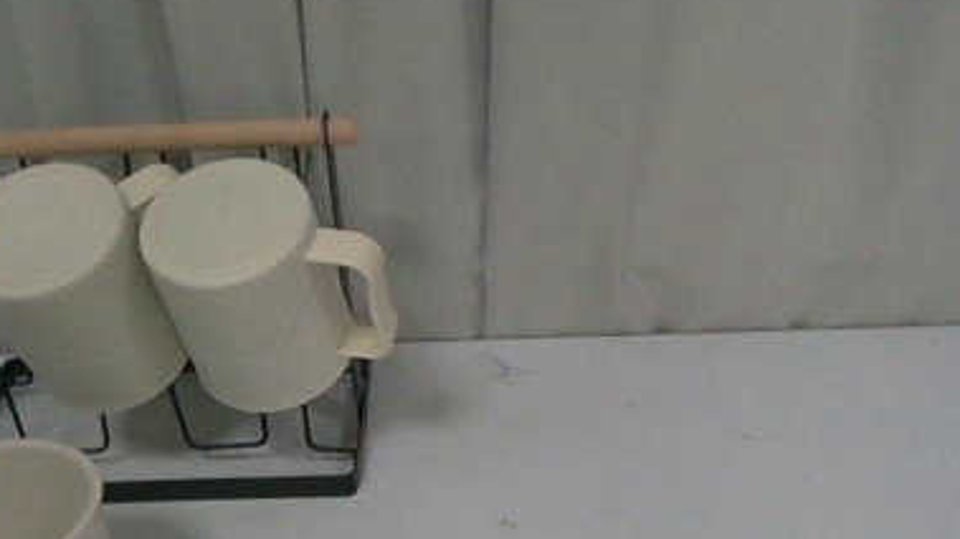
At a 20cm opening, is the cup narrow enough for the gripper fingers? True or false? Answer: true
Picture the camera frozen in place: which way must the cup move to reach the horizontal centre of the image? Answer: right
